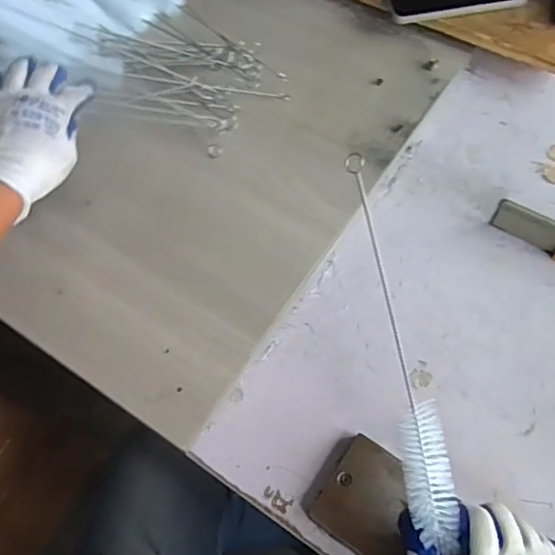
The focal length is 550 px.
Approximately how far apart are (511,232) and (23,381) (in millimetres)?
690

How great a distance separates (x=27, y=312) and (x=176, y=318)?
0.449 feet

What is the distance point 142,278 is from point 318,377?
0.652 feet

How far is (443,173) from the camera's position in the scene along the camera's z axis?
60.1 cm

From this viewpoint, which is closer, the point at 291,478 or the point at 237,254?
the point at 291,478

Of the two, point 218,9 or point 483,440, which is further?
point 218,9

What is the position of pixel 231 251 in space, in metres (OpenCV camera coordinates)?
(-0.047, -0.026, 0.559)

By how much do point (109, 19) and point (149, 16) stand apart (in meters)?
0.05

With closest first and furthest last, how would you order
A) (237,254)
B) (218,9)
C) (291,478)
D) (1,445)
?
(291,478), (237,254), (218,9), (1,445)

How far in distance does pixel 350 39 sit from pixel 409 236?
0.29 m

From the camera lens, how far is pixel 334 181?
577 millimetres

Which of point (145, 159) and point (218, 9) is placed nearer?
point (145, 159)

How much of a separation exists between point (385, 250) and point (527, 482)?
24.3cm

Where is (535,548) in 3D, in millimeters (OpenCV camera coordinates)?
(171, 180, 361)

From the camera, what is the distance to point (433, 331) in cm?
51.7

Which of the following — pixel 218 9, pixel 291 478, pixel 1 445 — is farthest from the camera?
pixel 1 445

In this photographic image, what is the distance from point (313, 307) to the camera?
0.53 meters

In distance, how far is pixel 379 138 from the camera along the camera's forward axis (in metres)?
0.61

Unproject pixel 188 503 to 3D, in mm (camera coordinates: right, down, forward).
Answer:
(-85, 216, 522)

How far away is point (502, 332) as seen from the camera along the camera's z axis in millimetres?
512

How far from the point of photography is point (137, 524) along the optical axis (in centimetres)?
50.8

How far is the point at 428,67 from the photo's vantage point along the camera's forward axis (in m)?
0.66

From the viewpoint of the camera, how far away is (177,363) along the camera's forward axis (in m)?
0.49
